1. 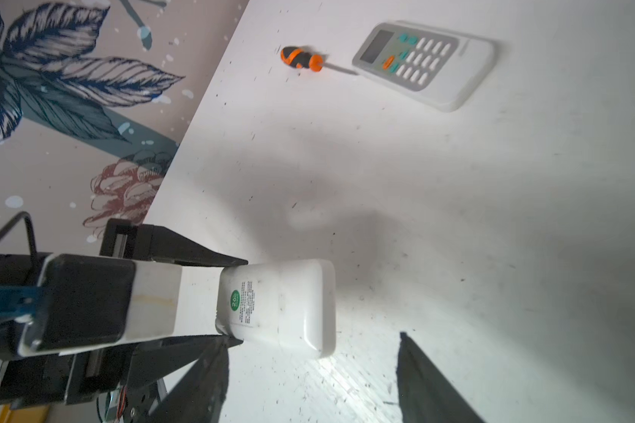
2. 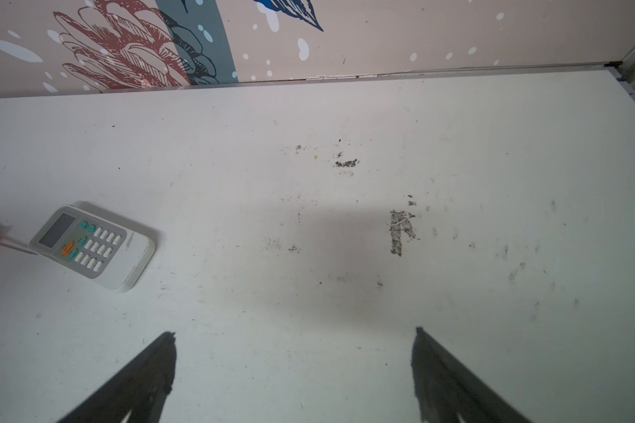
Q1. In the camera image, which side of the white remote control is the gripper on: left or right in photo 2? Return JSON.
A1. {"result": "right"}

